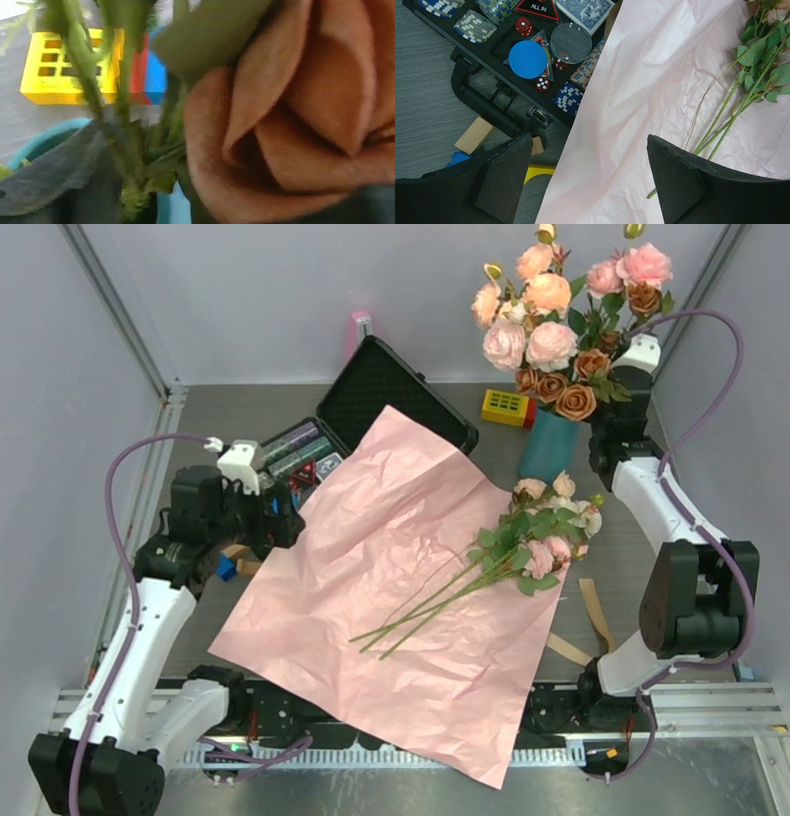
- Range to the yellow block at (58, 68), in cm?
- It's roughly 39.3 cm from the lens.
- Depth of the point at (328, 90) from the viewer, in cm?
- The camera is 6.2 cm from the point at (328, 90).
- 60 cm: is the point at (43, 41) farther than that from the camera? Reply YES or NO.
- NO
